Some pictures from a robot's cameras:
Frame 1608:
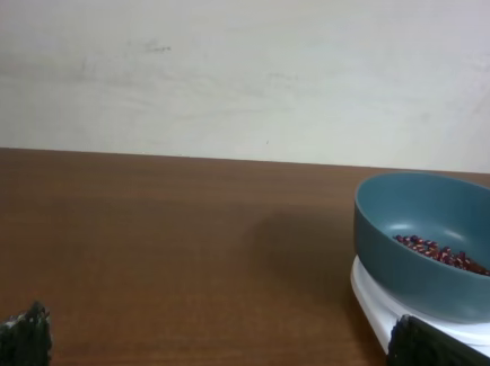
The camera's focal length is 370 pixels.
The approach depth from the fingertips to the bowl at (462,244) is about twenty-five centimetres.
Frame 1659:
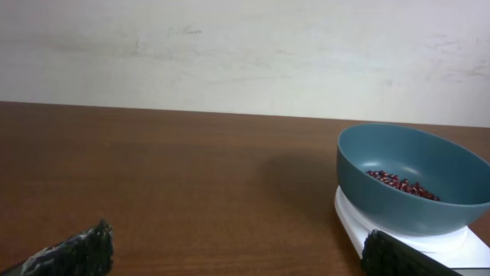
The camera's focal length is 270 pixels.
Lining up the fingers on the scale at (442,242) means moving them twenty-two centimetres to the right and fifteen centimetres down.
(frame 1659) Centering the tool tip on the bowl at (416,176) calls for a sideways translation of twenty-four centimetres to the right.
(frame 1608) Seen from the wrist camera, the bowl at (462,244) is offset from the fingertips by twenty-four centimetres to the right.
